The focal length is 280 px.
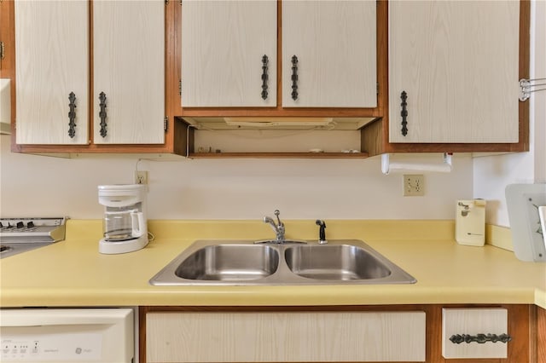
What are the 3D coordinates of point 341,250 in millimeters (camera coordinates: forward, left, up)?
(1343, -329, -333)

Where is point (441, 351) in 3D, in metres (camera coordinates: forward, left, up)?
(0.82, -0.49, -0.50)

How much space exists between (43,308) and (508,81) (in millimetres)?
1815

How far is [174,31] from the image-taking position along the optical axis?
44.4 inches

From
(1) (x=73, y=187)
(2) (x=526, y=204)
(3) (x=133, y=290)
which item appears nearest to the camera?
(3) (x=133, y=290)

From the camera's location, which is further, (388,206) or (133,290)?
(388,206)

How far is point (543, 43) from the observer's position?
43.8 inches

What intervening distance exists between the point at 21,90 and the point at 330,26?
4.14 feet

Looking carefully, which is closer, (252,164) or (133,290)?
(133,290)

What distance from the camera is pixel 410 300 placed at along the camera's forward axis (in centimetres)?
81

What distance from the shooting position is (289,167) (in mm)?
1473

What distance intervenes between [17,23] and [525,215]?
84.2 inches

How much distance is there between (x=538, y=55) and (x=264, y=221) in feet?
4.33

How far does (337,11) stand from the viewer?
1.10 metres

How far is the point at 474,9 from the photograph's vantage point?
1115mm

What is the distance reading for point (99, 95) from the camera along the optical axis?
1125mm

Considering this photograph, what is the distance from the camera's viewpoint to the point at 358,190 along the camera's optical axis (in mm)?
1469

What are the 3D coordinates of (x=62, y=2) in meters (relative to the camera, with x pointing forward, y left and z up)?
(1.12, 0.84, 0.71)

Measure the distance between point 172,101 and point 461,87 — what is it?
3.80 feet

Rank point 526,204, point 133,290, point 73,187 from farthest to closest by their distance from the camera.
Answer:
point 73,187 > point 526,204 > point 133,290

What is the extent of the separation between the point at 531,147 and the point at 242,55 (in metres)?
1.22

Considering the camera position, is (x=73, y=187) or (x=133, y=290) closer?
(x=133, y=290)

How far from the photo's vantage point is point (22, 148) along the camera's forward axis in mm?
1147
